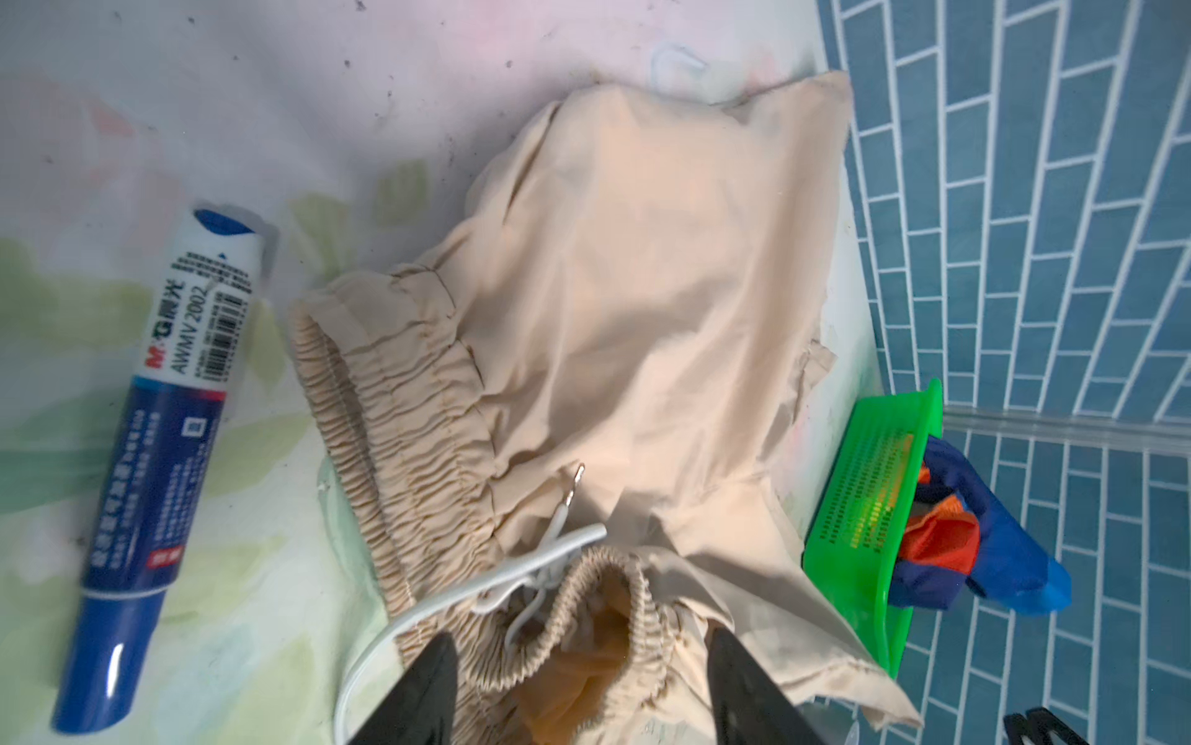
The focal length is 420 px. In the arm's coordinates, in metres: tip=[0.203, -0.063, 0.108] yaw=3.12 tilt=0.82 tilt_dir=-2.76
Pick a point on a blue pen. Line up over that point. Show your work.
Blue pen: at (154, 451)
Going straight down, the gripper lands at: (429, 536)
Gap right in the image ≈ -0.063 m
Gap up in the image ≈ 0.038 m
Image right, in the arm's axes = (cos(yaw), sin(yaw)) = (cos(3.12), sin(3.12)) = (-1.000, 0.022)
Image up, in the arm's axes = (-sin(yaw), cos(yaw)) = (-0.022, -1.000)
Move = gap right × image right + gap up × image up = -0.063 × (-1.000, 0.022) + 0.038 × (-0.022, -1.000) = (0.062, -0.039) m
New position = tip + move = (0.203, -0.063) + (0.062, -0.039) = (0.265, -0.102) m
Distance to move = √(0.062² + (-0.039)²) = 0.073 m
Lined up to begin with (within 0.02 m)? 0.073 ≥ 0.02, so no
